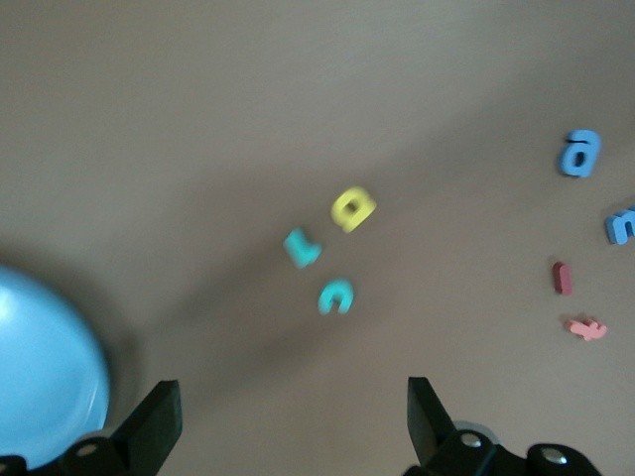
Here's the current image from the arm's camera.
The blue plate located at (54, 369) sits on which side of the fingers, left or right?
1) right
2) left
2

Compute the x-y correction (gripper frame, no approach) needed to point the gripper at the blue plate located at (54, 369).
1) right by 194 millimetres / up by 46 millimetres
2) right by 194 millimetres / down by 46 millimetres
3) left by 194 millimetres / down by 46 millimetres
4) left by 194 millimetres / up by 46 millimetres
3

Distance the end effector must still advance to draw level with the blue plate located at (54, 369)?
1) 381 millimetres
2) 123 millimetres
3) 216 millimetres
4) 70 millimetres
2

